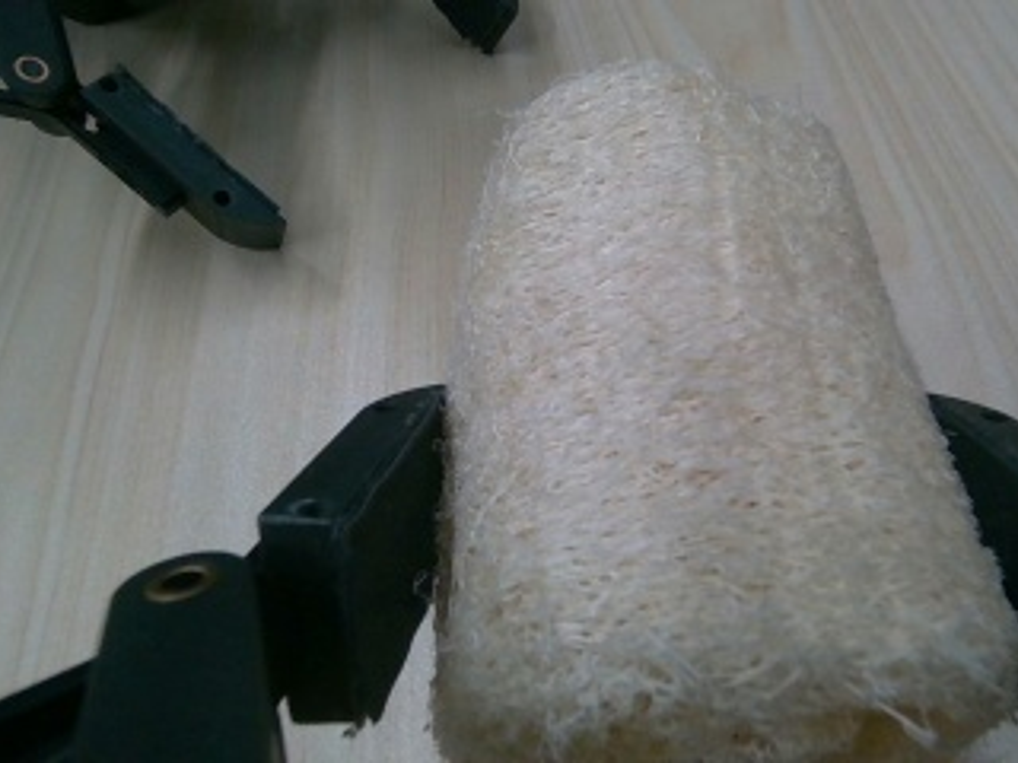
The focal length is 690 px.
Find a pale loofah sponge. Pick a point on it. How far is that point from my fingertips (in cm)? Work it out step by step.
Where the fingertips would meet: at (664, 421), depth ≈ 11.2 cm
Pale loofah sponge: at (726, 599), depth ≈ 5.9 cm
Ahead = object depth − fingertip depth = 5.9 − 11.2 = -5.3 cm
Right of the fingertips ≈ 0.1 cm
Down from the fingertips ≈ 1.2 cm
Total distance = √(ahead² + right² + down²) = √((-5.3)² + 0.1² + 1.2²) = 5.4 cm
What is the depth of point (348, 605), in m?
0.066
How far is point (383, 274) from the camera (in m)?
0.158
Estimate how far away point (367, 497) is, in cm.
6.8
